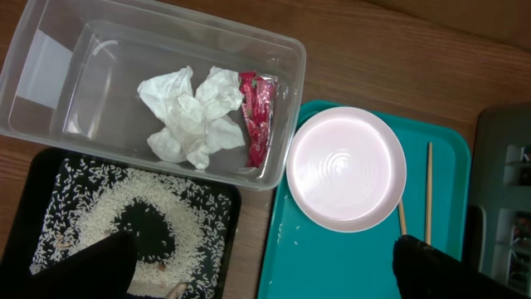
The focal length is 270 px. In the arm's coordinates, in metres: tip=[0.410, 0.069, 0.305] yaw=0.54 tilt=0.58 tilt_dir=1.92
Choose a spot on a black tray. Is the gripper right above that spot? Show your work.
Black tray: pixel (22, 240)
Going straight down, the gripper lands at: (238, 197)
Gap right in the image ~ -0.282 m
Gap up in the image ~ -0.058 m
Image right, in the arm's axes = (cos(yaw), sin(yaw)) = (cos(0.54), sin(0.54)) = (0.858, 0.514)
Image up, in the arm's axes = (-sin(yaw), cos(yaw)) = (-0.514, 0.858)
Move = gap right * image right + gap up * image up = -0.282 * (0.858, 0.514) + (-0.058) * (-0.514, 0.858) = (-0.212, -0.195) m
Target = tip + move = (0.410, 0.069) + (-0.212, -0.195) = (0.198, -0.126) m
Distance to move = sqrt((-0.212)**2 + (-0.195)**2) = 0.288 m
Lined up (within 0.02 m)? 0.288 >= 0.02, so no
